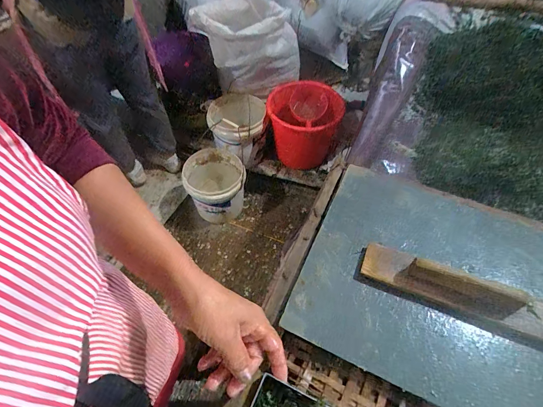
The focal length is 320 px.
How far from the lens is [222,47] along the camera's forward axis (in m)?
1.351

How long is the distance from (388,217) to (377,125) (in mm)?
423

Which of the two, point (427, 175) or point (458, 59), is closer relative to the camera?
point (427, 175)

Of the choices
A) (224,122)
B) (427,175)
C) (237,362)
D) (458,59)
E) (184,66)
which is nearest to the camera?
(237,362)

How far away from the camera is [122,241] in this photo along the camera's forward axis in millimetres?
338

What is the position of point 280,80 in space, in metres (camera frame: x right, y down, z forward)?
(0.042, -0.572, 1.476)

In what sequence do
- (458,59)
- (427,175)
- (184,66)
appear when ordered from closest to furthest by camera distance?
(427,175), (458,59), (184,66)

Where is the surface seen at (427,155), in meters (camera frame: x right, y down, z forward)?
(0.355, -0.110, 0.712)

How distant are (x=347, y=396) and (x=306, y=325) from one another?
0.085 metres

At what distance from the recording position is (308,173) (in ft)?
5.352

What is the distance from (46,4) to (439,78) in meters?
1.167

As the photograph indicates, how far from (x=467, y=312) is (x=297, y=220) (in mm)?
1200

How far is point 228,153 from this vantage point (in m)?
1.514

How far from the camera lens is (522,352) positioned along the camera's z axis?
1.118ft

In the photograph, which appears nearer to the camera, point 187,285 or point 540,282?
point 187,285

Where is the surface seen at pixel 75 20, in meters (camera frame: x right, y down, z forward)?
(-0.609, -0.570, 1.005)

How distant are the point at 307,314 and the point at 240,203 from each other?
3.788 feet

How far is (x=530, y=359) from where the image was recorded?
1.105 ft

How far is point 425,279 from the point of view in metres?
0.367

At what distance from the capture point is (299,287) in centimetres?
39.3

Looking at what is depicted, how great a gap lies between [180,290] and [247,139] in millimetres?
1187

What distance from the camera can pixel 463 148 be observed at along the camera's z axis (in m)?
0.696

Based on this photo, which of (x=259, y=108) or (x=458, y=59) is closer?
(x=458, y=59)
